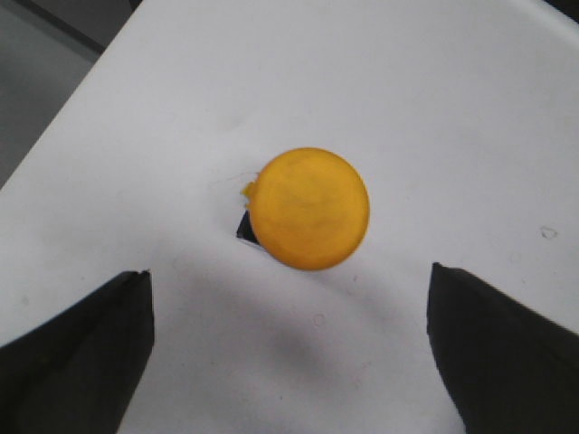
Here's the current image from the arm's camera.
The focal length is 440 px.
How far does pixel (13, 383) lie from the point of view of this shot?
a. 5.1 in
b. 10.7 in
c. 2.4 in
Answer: c.
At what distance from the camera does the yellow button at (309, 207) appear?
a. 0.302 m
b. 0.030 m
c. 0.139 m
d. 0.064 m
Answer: c.
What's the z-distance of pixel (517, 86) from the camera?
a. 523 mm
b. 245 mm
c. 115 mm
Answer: b.
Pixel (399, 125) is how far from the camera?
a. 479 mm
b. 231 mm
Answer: b.
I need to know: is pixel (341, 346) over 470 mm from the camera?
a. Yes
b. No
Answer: b.
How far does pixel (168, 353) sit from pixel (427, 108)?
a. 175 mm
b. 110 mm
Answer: a.
